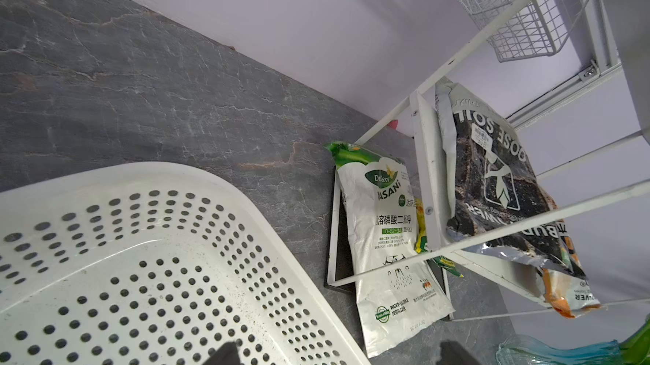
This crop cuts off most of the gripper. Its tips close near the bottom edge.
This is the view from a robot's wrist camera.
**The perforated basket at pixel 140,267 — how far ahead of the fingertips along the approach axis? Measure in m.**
The approach depth from the fingertips to the perforated basket at pixel 140,267 is about 0.110 metres.

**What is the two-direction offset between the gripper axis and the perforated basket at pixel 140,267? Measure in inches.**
To line the gripper up with the perforated basket at pixel 140,267 in its own frame, it should move 6.7 inches left and 1.9 inches down.

